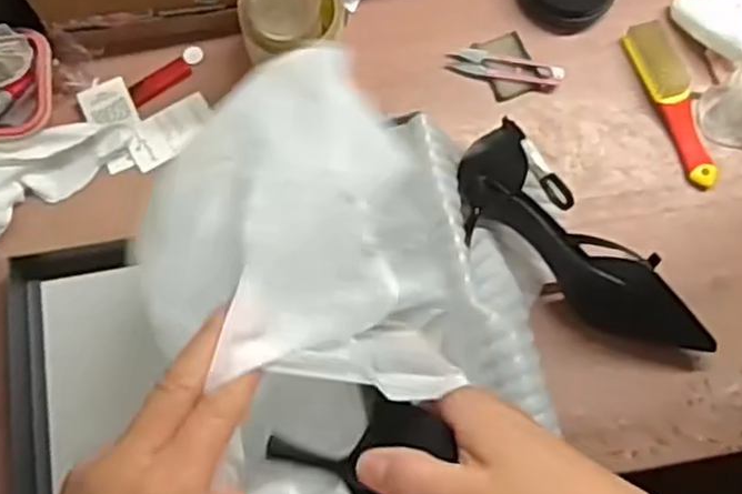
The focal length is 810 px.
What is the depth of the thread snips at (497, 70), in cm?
74.4
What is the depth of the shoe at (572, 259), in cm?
65.5
